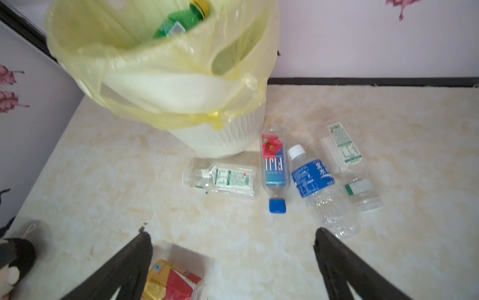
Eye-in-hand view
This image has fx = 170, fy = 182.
Prompt: In an unmirrored copy of the camera image, which side of the green bottle seen at <182, 20> would the matt whitish cap seen at <297, 150> appear on: left or right?
Response: Right.

Prompt: After a horizontal mirror of the image, is the yellow cap seen at <205, 13> found to the left or right of the matt whitish cap seen at <297, 150>?
Response: Right.

Prompt: To place a caption next to the green bottle seen at <182, 20> outside the gap between the green bottle seen at <182, 20> and the gripper, should it sit to the right or left of the green bottle seen at <182, 20>?
Response: Left.

Prompt: With a gradient filter shading the upper part of the frame, which of the matt whitish cap seen at <297, 150> or the yellow cap seen at <205, 13> receives heavier shading?
Response: The yellow cap.

